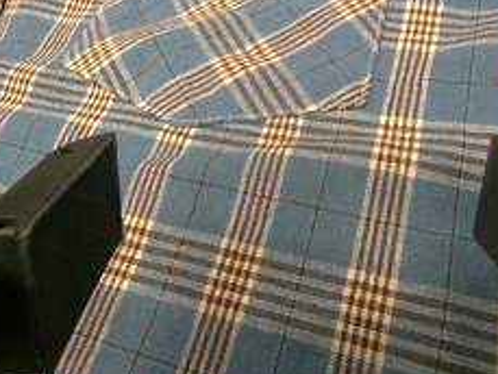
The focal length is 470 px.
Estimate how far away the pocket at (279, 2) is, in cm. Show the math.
Actual size ~ 10.8 cm
Edge pixels: (103, 2), (386, 2)
Size in pixels = 386 - 103 = 283 px
Depth = focal length * actual size / size in pixels = 470 * 10.8 / 283 = 17.9 cm
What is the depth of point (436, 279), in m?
0.11
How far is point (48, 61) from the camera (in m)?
0.18
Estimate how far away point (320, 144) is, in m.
0.13
